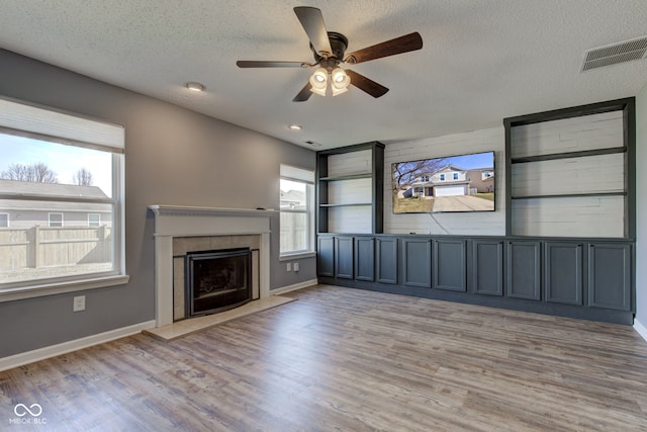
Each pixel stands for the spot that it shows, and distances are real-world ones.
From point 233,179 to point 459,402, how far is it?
3.57 m

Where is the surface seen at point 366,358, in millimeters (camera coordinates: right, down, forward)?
(360, 1195, 2664)

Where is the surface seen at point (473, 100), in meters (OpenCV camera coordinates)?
(1.68, -1.29, 3.55)

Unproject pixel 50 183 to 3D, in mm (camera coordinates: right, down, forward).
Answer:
(-2420, -286, 2812)

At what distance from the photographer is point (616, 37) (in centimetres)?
232

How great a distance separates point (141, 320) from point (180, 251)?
0.80 metres

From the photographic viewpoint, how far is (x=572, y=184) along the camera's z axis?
403 centimetres

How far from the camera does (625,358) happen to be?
8.72ft

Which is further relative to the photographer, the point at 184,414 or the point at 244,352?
the point at 244,352

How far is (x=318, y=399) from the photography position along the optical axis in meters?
2.06

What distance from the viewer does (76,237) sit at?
2963 mm

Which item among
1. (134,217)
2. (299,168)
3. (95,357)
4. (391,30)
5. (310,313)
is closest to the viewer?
(391,30)

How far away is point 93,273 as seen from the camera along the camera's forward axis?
3039 millimetres

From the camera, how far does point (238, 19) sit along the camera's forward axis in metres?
2.15

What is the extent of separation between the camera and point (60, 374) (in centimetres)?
239

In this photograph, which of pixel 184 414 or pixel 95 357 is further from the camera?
pixel 95 357

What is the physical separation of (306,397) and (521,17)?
2.89m

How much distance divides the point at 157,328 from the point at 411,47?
3.49 m

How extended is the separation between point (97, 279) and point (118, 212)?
2.21 feet

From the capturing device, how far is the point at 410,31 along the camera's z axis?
2273mm

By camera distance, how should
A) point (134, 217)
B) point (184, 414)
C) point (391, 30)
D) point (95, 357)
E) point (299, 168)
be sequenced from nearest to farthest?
point (184, 414)
point (391, 30)
point (95, 357)
point (134, 217)
point (299, 168)

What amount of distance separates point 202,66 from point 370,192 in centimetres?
357

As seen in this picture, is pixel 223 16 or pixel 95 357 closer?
pixel 223 16
